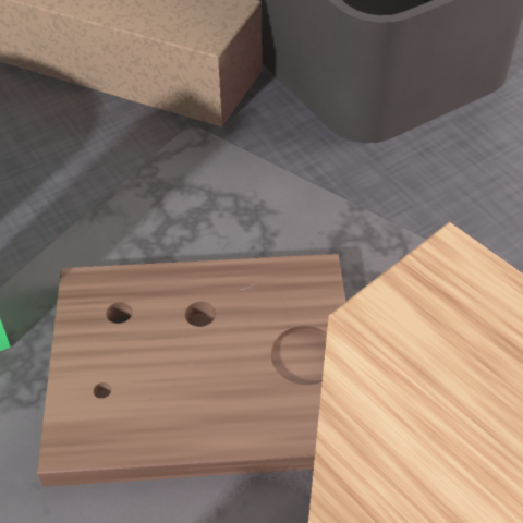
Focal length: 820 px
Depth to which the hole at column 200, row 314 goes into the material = 1 cm
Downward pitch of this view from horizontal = 50 deg
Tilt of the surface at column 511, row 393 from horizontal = 0 deg
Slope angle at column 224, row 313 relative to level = 0 deg
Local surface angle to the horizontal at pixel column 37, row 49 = 90 deg
